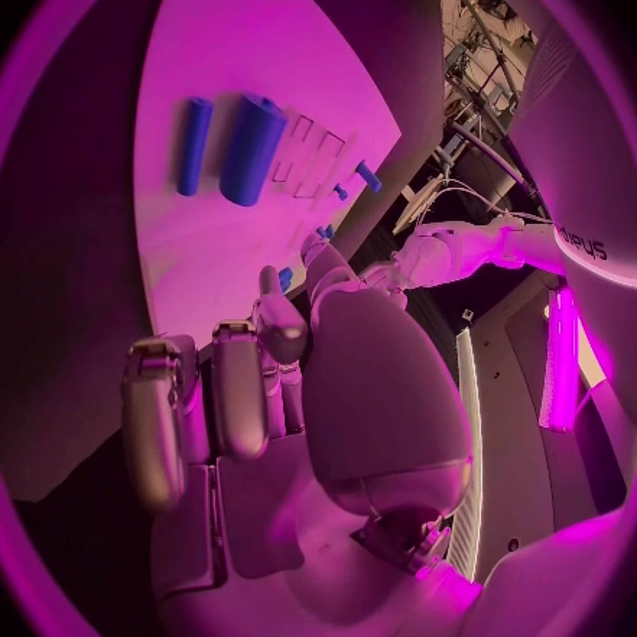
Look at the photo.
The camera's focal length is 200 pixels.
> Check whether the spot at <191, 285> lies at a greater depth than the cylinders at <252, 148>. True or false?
True.
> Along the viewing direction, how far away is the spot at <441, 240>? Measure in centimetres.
35.0 cm.
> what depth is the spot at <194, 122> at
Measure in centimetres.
7.1 cm.
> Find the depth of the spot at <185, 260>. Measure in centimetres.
15.5 cm.
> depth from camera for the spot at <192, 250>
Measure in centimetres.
15.5 cm.
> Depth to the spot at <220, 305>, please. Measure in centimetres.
27.1 cm.
